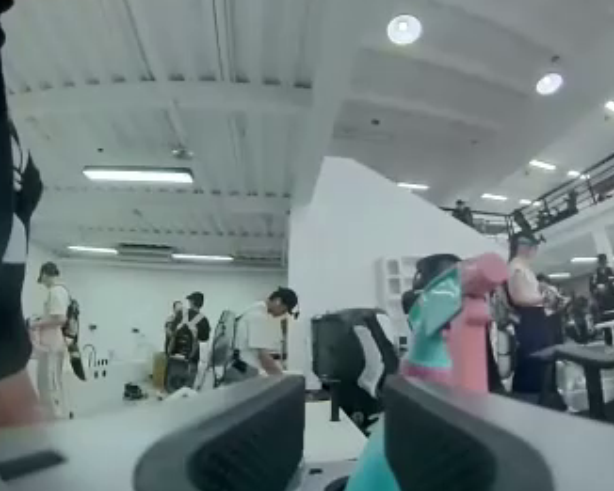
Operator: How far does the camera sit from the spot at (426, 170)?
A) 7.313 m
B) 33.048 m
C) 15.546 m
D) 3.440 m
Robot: A)
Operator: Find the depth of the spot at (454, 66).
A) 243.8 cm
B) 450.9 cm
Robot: B)
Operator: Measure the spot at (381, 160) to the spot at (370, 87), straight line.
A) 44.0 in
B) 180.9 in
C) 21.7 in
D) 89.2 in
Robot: D)
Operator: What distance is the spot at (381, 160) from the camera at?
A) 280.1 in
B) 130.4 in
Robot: A)
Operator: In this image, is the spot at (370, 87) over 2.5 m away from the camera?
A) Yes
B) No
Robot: A)
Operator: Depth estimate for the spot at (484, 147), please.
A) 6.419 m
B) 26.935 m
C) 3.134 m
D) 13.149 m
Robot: A)
